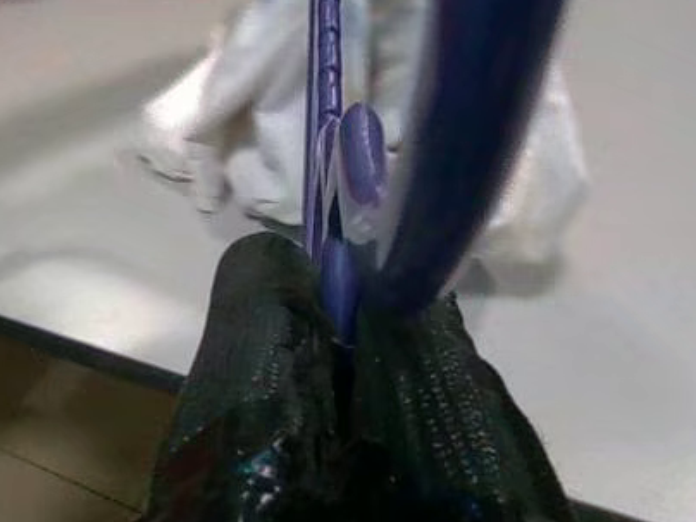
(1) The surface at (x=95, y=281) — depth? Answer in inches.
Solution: About 13.3 in
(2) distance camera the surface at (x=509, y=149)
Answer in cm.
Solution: About 6.1 cm
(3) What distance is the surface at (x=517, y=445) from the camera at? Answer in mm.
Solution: About 63 mm
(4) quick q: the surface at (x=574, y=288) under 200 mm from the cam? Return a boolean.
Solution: False
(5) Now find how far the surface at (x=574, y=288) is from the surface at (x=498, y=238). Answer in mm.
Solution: About 64 mm
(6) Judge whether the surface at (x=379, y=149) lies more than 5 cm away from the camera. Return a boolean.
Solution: True
